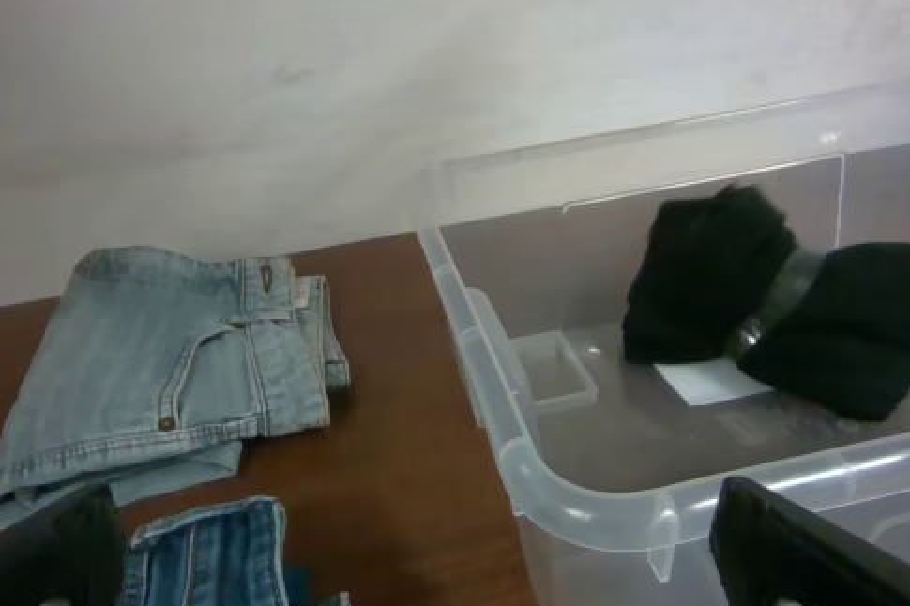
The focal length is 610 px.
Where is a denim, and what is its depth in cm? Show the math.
Location: (188, 361)
Edges: (18, 396), (332, 332)
Size in pixels = sqrt((332 - 18)^2 + (396 - 332)^2) = 320 px
Actual size: about 20.2 cm
Depth = focal length * actual size / size in pixels = 610 * 20.2 / 320 = 38.5 cm
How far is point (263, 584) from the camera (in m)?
0.230
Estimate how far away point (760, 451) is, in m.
0.317
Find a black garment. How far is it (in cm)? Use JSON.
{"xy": [856, 344], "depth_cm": 30.9}
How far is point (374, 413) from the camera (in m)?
0.392
